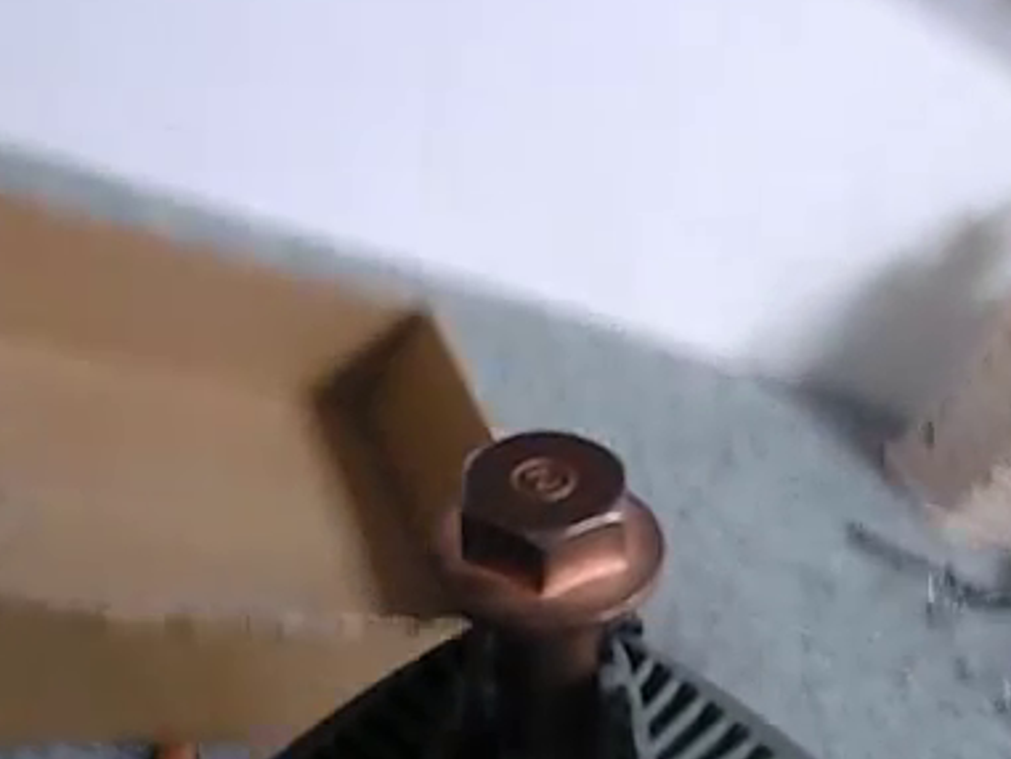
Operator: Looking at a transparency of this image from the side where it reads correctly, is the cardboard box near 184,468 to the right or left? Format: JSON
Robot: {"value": "left"}
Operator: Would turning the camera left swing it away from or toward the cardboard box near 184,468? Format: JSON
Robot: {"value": "toward"}
